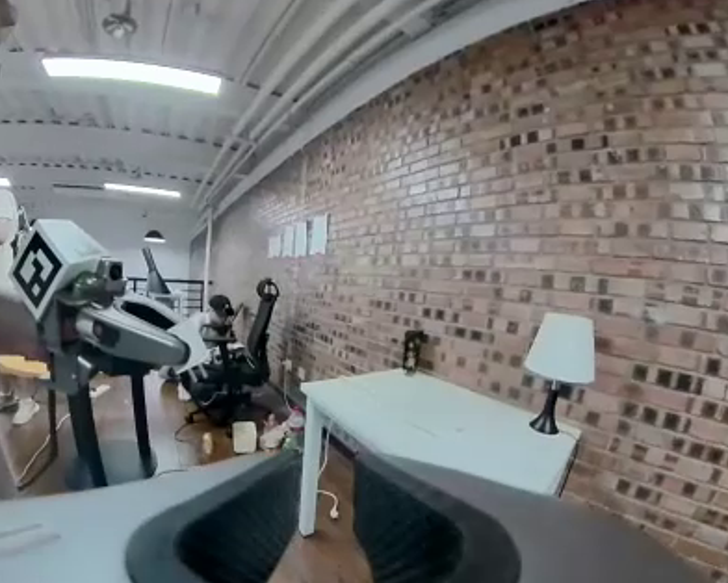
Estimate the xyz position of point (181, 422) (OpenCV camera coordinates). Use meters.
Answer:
(-1.266, 0.906, 1.572)

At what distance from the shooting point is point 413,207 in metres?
1.35

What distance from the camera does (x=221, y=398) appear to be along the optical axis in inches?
66.08

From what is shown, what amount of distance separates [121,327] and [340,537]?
125.7 centimetres

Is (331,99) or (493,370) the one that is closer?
(493,370)

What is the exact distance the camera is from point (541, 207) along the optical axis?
2.928 ft

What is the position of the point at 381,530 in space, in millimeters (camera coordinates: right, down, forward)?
(9, 84, 80)

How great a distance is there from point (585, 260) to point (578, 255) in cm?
3.0

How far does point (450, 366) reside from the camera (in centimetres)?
114.3

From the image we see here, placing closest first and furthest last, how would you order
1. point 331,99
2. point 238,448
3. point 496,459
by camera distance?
point 496,459, point 238,448, point 331,99

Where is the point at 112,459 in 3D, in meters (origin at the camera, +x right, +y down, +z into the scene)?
(-1.340, 0.892, 0.989)

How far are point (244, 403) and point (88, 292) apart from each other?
188.3 centimetres

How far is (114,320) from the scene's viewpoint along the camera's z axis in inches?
7.11

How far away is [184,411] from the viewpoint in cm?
172.5

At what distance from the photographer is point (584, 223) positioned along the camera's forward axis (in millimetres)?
783

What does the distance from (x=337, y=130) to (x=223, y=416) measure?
85.84 inches

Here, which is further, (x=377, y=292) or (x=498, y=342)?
(x=377, y=292)

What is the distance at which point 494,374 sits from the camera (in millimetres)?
986

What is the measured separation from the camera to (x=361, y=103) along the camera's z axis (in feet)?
5.51

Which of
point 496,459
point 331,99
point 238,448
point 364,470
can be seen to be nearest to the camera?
point 364,470

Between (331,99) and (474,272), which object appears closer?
(474,272)

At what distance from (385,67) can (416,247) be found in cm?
118.9

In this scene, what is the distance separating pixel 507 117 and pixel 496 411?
3.576 feet
